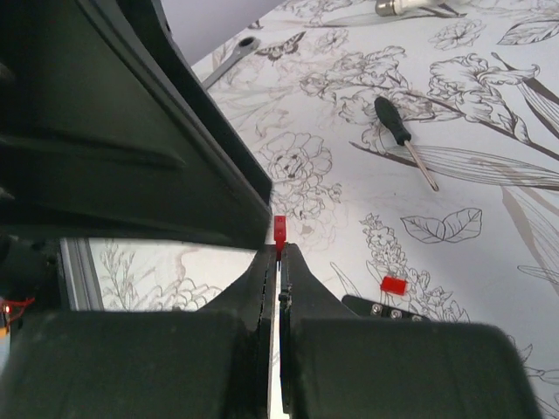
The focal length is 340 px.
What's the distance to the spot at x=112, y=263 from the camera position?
approximately 41.4 cm
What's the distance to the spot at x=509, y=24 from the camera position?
approximately 40.5 cm
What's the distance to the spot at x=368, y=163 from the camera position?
approximately 36.4 cm
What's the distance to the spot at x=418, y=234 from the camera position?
approximately 30.1 cm
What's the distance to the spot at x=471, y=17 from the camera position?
approximately 43.6 cm
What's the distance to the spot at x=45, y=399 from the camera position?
approximately 2.9 cm
